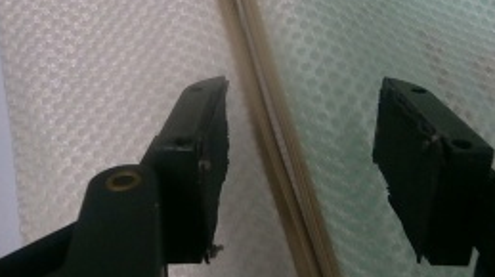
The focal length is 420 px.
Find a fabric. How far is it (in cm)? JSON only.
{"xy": [113, 35], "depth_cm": 14.7}
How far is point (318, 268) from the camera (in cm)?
10.6
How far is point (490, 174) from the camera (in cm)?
7.2
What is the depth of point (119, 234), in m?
0.06
